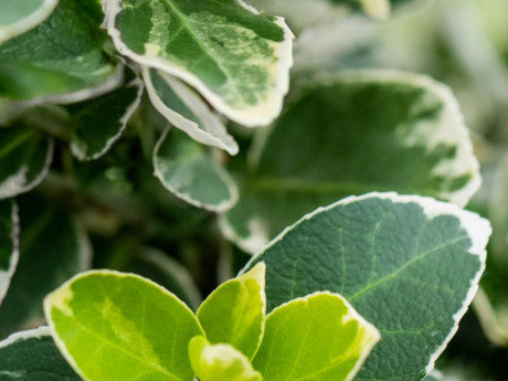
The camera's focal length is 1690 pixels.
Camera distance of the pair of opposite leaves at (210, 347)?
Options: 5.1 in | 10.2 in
10.2 in
